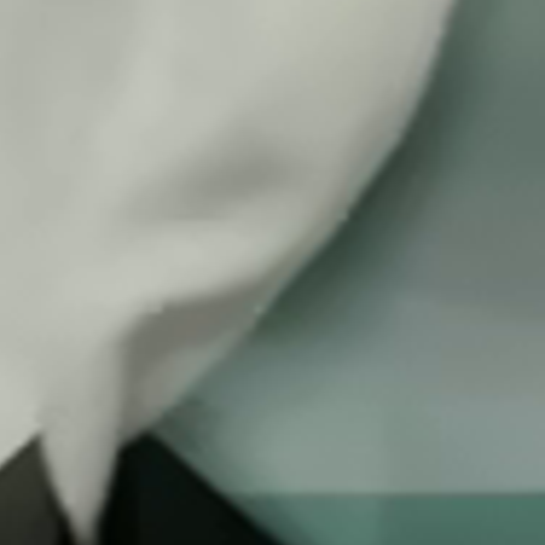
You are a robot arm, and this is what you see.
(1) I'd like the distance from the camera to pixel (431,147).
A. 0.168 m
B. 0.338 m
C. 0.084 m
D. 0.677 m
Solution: A. 0.168 m
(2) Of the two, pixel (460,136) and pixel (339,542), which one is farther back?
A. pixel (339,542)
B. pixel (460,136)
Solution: A. pixel (339,542)
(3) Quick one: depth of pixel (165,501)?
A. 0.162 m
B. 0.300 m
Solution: A. 0.162 m
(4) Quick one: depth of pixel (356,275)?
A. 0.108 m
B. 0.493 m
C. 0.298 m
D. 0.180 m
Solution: D. 0.180 m
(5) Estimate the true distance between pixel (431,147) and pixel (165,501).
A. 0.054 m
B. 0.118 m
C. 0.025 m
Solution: A. 0.054 m
